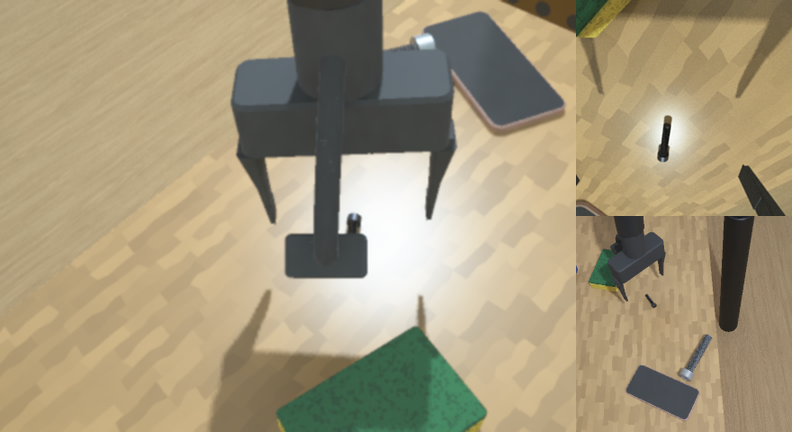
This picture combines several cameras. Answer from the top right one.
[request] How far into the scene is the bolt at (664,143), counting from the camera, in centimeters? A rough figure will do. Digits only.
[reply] 13
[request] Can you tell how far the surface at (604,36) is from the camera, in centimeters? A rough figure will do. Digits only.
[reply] 10
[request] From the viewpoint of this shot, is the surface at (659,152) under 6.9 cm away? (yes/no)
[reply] no
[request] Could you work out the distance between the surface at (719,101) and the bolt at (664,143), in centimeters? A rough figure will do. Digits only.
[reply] 6
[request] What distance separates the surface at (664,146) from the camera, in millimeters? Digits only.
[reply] 131
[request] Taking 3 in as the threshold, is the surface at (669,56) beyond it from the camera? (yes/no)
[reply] yes
